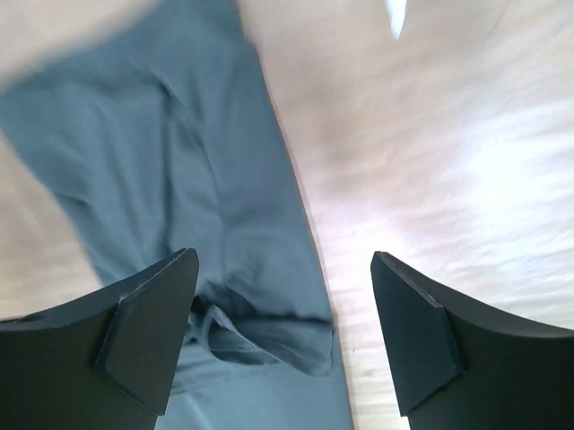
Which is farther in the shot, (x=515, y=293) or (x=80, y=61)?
(x=80, y=61)

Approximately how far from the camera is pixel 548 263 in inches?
9.25

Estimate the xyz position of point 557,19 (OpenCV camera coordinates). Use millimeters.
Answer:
(151, -110, 196)

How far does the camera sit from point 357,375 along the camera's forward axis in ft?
0.98

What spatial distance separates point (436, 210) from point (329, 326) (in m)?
0.12

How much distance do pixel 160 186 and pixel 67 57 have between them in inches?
4.93

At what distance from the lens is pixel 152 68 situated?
251mm

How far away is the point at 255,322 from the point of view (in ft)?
0.96

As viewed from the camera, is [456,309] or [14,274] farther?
[14,274]

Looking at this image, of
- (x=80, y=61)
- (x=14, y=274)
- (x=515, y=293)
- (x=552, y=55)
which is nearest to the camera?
(x=552, y=55)

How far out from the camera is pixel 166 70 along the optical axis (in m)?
0.25

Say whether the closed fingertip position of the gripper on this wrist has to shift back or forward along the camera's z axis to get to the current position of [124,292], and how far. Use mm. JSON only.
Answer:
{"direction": "back", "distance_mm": 56}

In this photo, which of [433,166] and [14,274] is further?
[14,274]

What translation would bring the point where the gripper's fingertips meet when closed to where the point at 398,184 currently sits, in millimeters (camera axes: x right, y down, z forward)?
(79, -39, 94)

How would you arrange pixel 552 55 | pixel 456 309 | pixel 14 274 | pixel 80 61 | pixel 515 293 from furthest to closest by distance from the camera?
pixel 14 274
pixel 80 61
pixel 515 293
pixel 552 55
pixel 456 309

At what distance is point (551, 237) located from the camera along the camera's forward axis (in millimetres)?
230

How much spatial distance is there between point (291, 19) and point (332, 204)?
128mm

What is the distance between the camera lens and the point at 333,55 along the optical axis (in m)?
0.23

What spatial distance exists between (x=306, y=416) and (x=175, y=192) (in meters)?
0.24

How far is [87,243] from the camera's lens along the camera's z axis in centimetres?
32.7

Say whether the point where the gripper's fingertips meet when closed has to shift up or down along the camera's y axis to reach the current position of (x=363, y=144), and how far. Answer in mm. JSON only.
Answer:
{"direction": "up", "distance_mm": 66}

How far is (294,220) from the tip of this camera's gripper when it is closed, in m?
0.12

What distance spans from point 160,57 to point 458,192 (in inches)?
8.95

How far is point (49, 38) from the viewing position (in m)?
0.28

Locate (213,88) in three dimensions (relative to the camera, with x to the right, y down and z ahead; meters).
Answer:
(-0.053, -0.090, 0.250)

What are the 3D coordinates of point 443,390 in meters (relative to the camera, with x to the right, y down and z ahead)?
(0.036, 0.041, 0.081)

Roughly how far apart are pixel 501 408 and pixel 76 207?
1.135 ft
